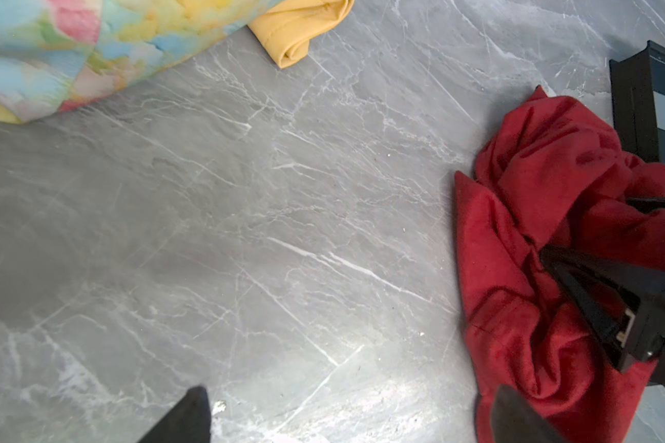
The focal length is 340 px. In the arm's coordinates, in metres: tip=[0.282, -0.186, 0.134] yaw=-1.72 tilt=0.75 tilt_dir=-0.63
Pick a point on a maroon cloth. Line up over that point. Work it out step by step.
Maroon cloth: at (558, 175)
Spot straight below the gripper: (270, 338)
Gap right in the image ≈ 0.175 m
Gap up in the image ≈ 0.094 m
Image right, in the arm's axes = (cos(yaw), sin(yaw)) = (cos(-1.72), sin(-1.72)) = (-0.149, -0.989)
Image up, in the arm's axes = (-sin(yaw), cos(yaw)) = (0.989, -0.149)
Move = gap right * image right + gap up * image up = 0.175 * (-0.149, -0.989) + 0.094 * (0.989, -0.149) = (0.067, -0.187) m
Goal = tip + move = (0.282, -0.186) + (0.067, -0.187) = (0.349, -0.373) m
Distance to move = sqrt(0.067^2 + (-0.187)^2) = 0.199 m
Lined up before moving (within 0.02 m)? 0.199 >= 0.02, so no
